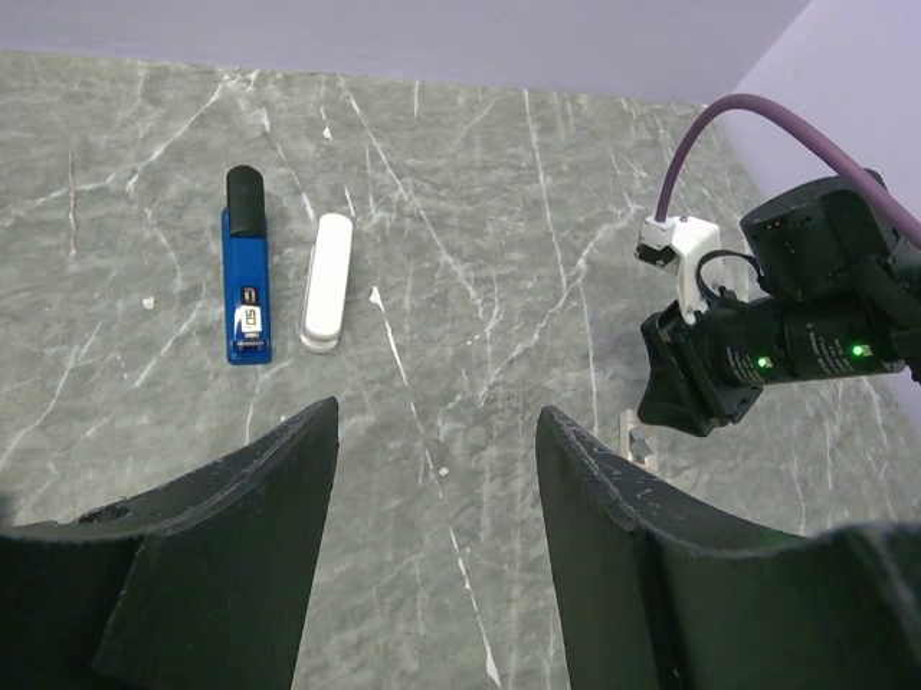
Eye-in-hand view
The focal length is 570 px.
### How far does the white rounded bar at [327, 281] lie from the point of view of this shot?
about 43.1 cm

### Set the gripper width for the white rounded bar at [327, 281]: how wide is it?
about 3.1 cm

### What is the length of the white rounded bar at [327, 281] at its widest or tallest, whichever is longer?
about 11.2 cm

